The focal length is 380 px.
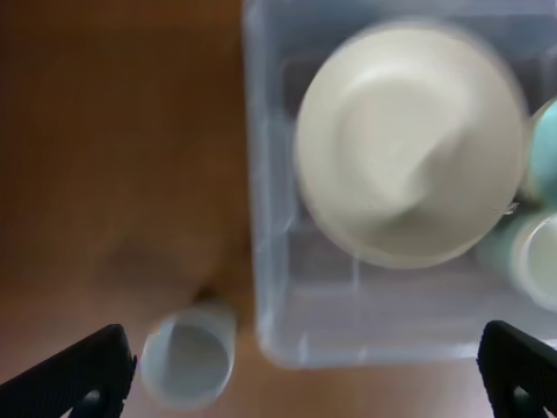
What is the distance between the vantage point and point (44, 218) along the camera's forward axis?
407 mm

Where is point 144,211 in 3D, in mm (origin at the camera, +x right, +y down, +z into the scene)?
(-137, 3, 401)

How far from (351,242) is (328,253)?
3.04 inches

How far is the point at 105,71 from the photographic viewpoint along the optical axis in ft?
1.29

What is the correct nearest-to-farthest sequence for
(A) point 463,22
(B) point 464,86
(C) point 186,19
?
(A) point 463,22, (B) point 464,86, (C) point 186,19

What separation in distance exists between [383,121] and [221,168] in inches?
6.69

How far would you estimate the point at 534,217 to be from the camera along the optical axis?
29.2 centimetres

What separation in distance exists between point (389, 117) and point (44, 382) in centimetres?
34.5

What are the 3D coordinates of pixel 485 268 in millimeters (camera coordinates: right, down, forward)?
(223, 64, 387)

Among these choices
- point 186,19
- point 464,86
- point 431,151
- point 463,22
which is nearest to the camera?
point 463,22

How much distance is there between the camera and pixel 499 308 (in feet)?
1.28

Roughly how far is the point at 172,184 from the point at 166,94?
0.297 feet

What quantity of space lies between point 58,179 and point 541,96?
1.666ft

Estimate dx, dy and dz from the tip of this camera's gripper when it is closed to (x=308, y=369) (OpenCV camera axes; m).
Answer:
(0.025, 0.140, 0.309)

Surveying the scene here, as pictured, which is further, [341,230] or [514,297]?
[514,297]

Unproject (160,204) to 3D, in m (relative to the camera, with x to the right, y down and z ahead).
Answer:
(-0.120, -0.004, 0.400)

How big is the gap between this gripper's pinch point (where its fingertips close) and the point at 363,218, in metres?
0.27

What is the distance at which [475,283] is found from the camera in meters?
0.39

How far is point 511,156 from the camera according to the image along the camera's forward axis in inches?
12.57

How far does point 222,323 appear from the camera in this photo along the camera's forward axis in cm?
35.6

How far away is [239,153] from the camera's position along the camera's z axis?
0.39m

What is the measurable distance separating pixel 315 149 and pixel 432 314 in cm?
22.1

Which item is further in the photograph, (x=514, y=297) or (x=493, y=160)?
(x=514, y=297)

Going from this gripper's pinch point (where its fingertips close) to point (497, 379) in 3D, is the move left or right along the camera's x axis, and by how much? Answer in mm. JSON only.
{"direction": "right", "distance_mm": 45}

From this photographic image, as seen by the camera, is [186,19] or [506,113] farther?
[186,19]

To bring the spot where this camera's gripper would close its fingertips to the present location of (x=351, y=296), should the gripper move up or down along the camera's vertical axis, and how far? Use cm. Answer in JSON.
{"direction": "down", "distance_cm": 5.9}

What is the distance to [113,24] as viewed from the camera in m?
0.39
